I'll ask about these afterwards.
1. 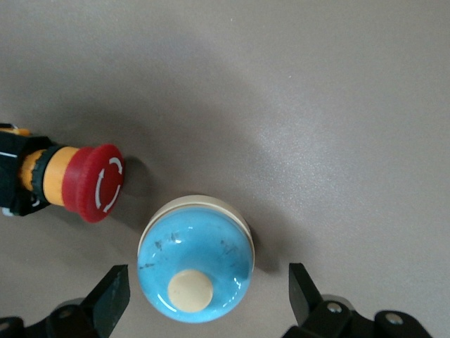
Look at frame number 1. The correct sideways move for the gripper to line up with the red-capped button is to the left.
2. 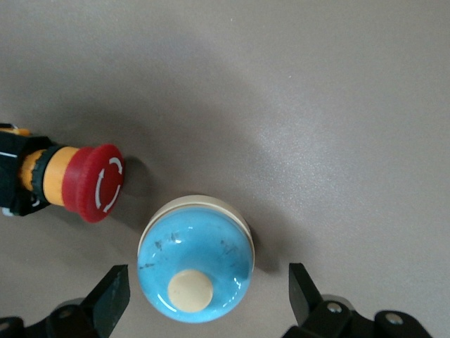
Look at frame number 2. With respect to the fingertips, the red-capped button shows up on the left side of the frame.
